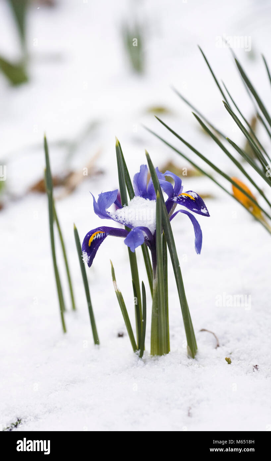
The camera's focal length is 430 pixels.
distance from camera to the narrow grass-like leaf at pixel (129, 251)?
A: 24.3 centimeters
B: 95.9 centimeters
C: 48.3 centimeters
A
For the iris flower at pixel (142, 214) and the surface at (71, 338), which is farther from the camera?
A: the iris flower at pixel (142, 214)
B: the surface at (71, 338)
B
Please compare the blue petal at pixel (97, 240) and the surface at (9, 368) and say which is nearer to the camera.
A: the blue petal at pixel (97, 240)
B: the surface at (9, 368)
A
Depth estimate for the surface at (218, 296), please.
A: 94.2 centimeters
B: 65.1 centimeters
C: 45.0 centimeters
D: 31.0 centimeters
D
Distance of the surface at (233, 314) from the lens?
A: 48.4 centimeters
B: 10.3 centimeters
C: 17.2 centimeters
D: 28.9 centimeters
D
